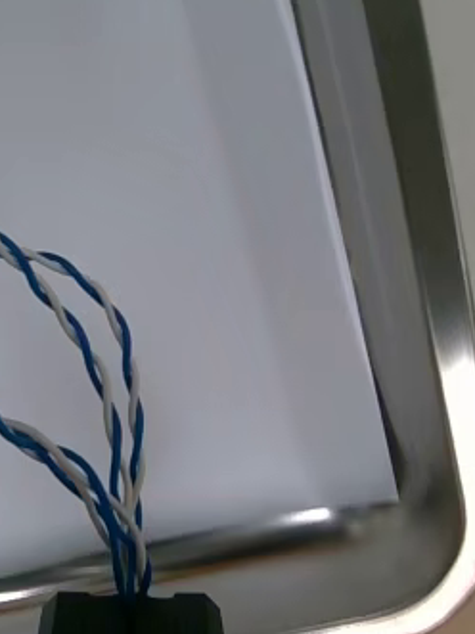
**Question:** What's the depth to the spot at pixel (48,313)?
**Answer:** 20.5 centimeters.

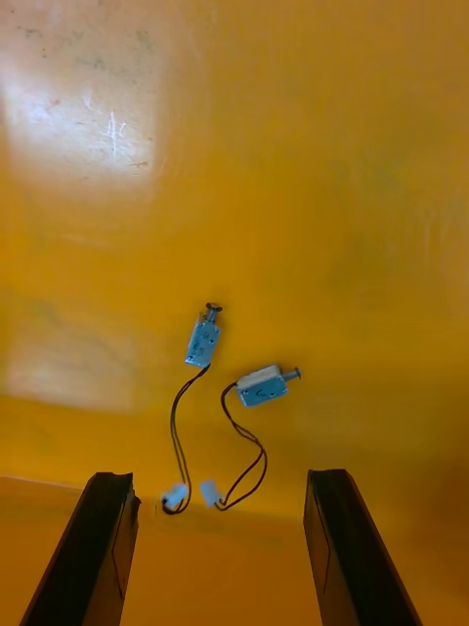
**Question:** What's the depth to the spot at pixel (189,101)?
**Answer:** 14.1 centimeters.

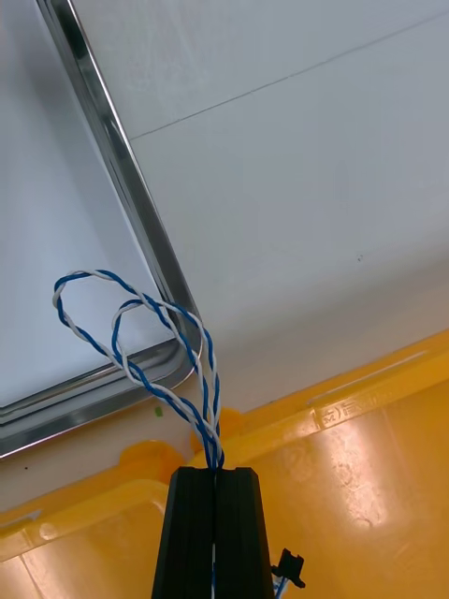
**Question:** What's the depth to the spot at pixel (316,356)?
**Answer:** 28.3 centimeters.

